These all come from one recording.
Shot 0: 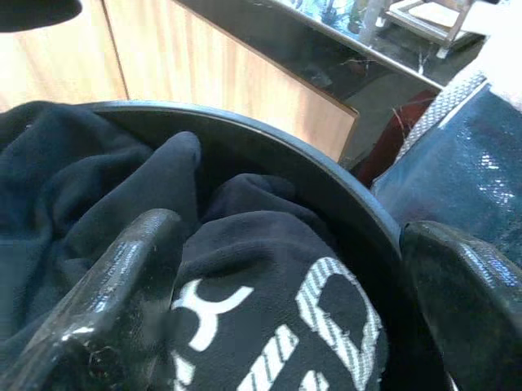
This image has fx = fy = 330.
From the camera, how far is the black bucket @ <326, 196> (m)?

0.181 metres

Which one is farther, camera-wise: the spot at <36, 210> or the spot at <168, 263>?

The spot at <36, 210>

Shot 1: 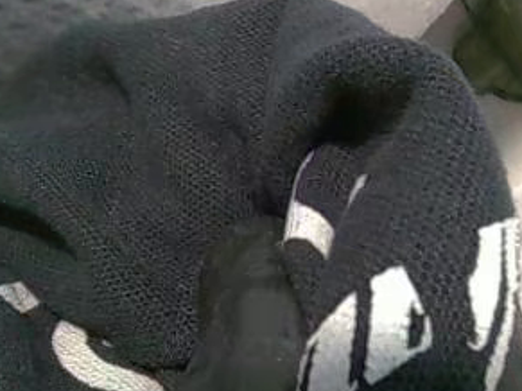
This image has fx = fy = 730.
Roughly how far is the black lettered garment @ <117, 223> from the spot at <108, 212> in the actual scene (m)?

0.002 metres

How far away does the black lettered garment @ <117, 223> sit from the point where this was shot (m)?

0.105 metres

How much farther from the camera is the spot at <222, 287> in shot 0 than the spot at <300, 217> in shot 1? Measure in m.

0.022 metres

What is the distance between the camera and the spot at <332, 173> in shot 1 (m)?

0.082 metres

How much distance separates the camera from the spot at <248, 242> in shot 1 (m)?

0.090 metres

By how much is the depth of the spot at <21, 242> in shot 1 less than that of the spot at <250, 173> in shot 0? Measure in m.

0.092 metres

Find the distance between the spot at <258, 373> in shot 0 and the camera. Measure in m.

0.087 metres

